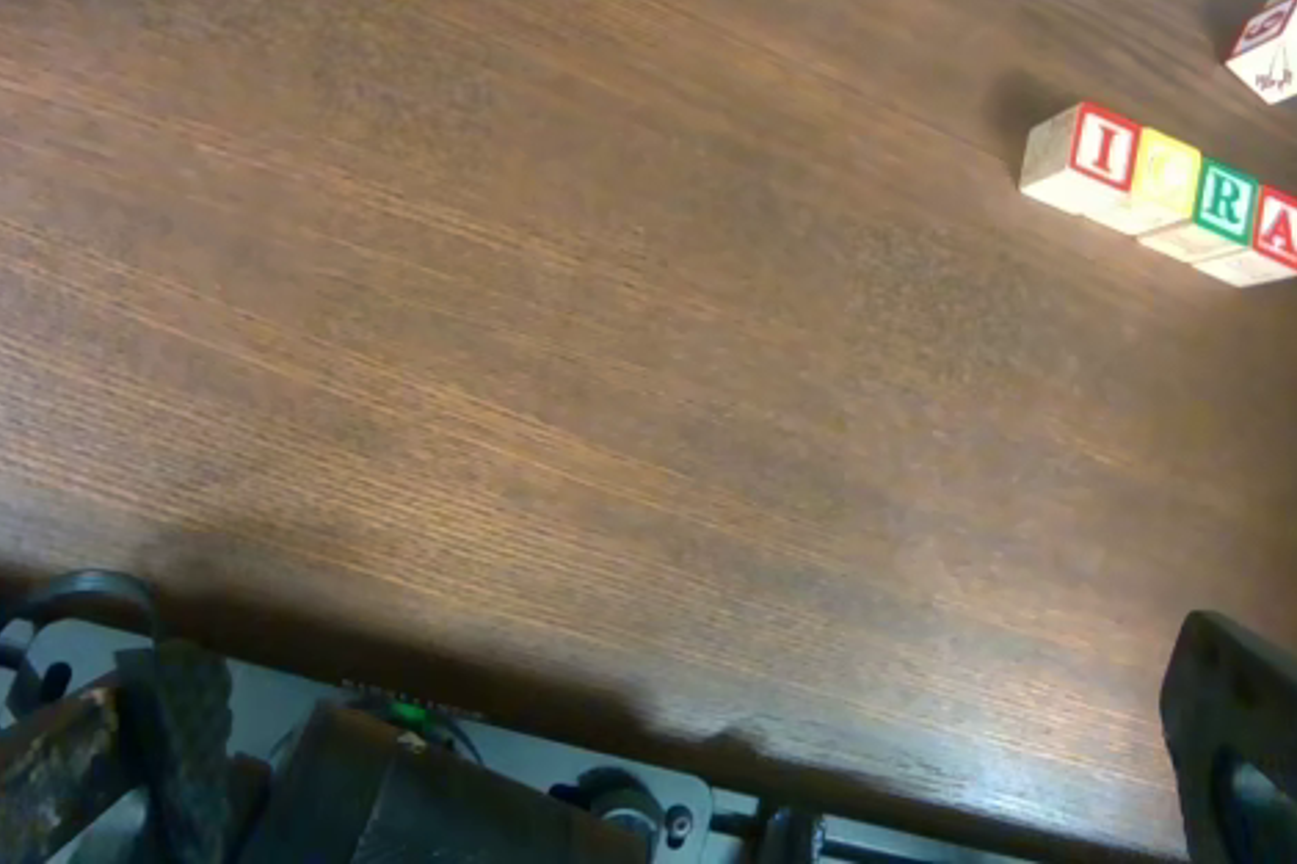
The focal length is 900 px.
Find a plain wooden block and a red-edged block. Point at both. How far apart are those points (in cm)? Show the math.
Plain wooden block: pixel (1074, 178), depth: about 34.8 cm
Red-edged block: pixel (1279, 255), depth: about 36.6 cm
Difference in the image plane: about 9.7 cm
Depth difference = 36.6 - 34.8 = 1.8 cm
Straight-line distance = sqrt(difference in the image plane^2 + depth difference^2) = sqrt(9.7^2 + 1.8^2) = 9.9 cm
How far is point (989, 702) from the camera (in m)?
0.344
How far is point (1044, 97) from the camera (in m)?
0.379
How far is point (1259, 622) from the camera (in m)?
0.383
